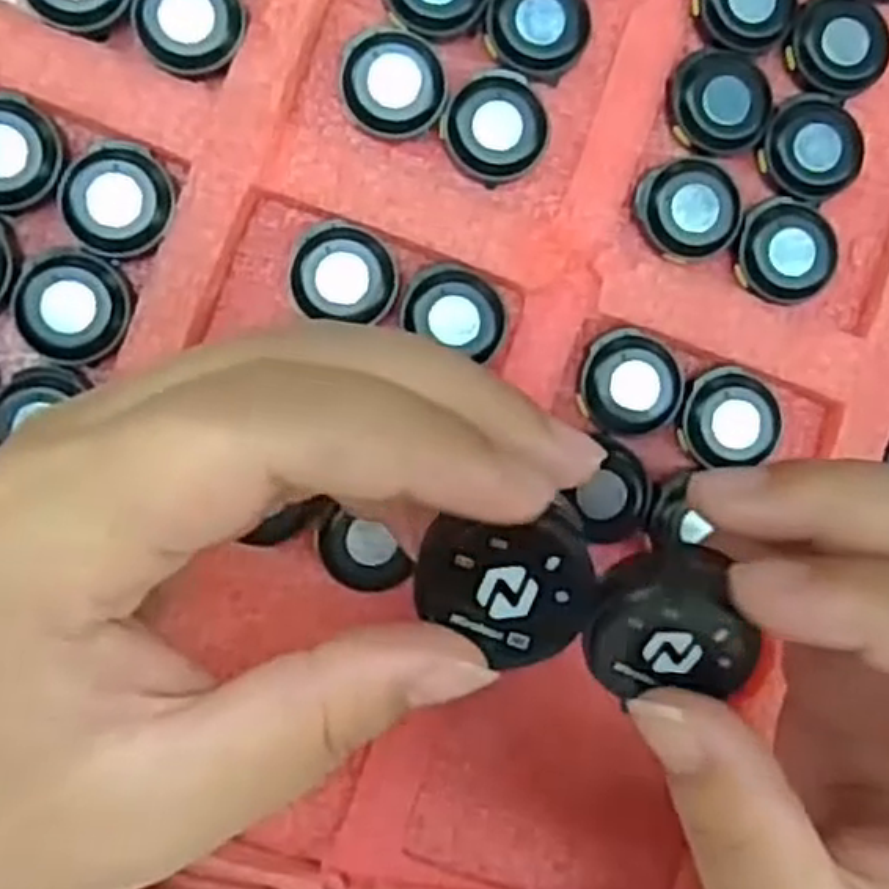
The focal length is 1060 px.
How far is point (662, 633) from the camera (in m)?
0.177
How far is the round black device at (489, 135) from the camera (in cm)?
30.0
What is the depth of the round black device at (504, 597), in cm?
17.6
